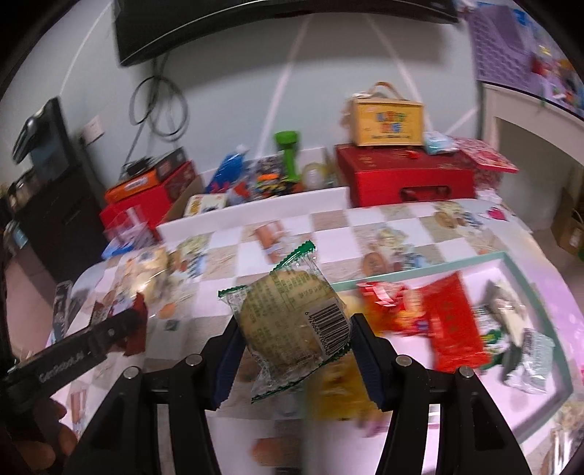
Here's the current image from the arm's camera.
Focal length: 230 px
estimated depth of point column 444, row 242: 29.5 centimeters.
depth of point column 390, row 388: 6.5 centimeters.
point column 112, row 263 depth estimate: 39.4 centimeters.
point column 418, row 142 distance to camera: 50.5 centimeters.
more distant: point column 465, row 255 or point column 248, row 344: Point column 465, row 255.
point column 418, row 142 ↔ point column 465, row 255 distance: 41.2 centimeters.
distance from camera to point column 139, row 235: 50.3 centimeters.
